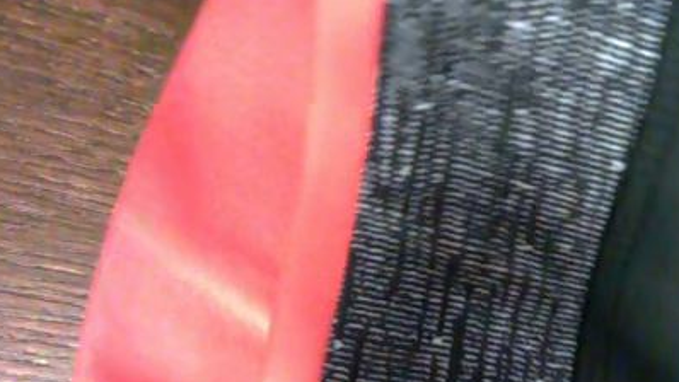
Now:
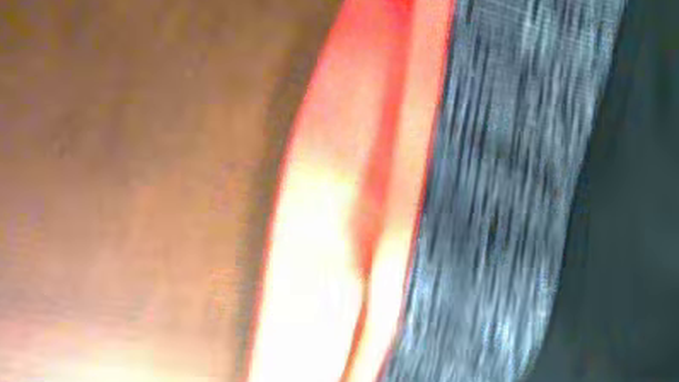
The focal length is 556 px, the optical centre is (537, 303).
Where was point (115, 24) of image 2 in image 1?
out of view
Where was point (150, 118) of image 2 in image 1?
out of view
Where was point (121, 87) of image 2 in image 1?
out of view
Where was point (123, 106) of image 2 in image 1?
out of view
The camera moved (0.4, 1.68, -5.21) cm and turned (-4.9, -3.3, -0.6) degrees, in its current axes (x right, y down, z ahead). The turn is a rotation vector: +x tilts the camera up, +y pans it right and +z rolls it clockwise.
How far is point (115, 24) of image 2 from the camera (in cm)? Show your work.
In image 1: out of view, so can't triangulate
Depth by eye ≈ 13.5 cm
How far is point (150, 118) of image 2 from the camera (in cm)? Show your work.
In image 1: out of view, so can't triangulate
Depth by eye ≈ 14.0 cm
